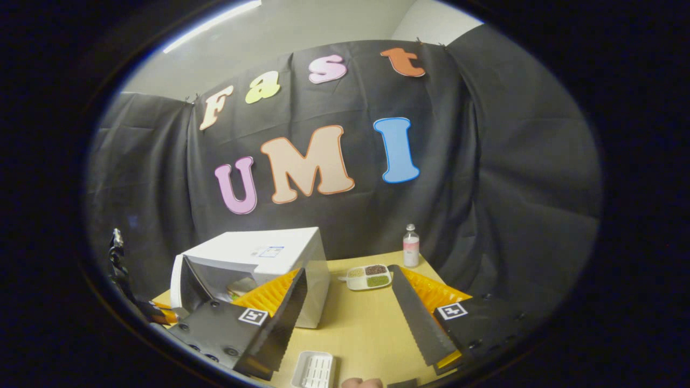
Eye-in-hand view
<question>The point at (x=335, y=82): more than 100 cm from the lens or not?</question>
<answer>nope</answer>
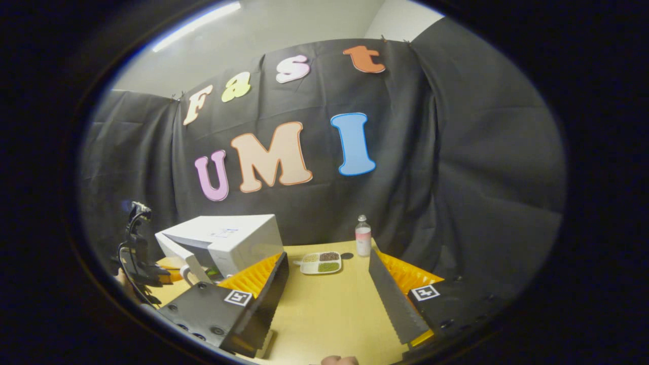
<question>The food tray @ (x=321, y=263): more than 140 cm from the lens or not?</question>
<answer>nope</answer>
